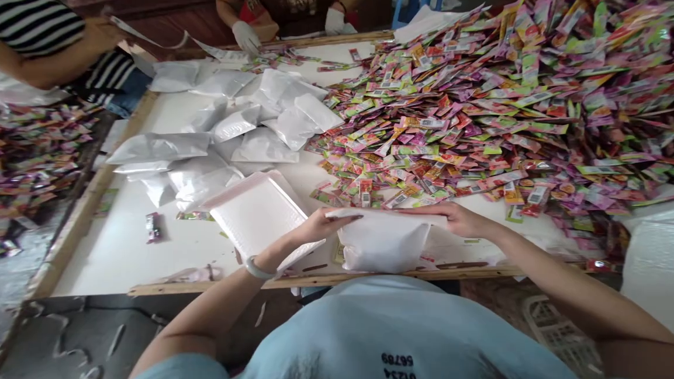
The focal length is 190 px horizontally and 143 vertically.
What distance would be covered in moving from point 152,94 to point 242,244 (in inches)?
33.96

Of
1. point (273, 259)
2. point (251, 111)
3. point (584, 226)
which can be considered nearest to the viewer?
point (273, 259)

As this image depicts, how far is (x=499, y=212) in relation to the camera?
42.1 centimetres

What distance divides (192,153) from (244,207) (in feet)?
0.764

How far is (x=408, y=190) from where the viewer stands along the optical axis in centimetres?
46.2

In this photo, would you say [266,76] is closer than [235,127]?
No

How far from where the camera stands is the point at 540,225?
0.392 m

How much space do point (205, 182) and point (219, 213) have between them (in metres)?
0.114

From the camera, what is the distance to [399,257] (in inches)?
13.52

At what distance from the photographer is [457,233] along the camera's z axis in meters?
0.268

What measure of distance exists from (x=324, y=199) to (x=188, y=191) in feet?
1.112

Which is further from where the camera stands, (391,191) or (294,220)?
(391,191)

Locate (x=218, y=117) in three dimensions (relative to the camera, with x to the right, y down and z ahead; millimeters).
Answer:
(-380, -311, 637)

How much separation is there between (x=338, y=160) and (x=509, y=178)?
17.29 inches

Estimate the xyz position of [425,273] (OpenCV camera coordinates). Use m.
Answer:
(0.185, 0.232, 0.373)

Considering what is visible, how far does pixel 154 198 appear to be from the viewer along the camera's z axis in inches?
21.82

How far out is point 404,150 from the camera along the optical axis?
0.454 metres

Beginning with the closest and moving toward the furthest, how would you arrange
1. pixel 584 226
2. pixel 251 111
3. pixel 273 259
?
pixel 273 259 → pixel 584 226 → pixel 251 111

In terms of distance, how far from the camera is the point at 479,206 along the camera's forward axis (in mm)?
433

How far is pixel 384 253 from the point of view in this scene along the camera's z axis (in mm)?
335

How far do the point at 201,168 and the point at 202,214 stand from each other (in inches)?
6.52

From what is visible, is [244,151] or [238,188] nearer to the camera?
[238,188]

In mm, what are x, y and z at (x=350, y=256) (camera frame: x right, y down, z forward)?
(29, 176, 372)
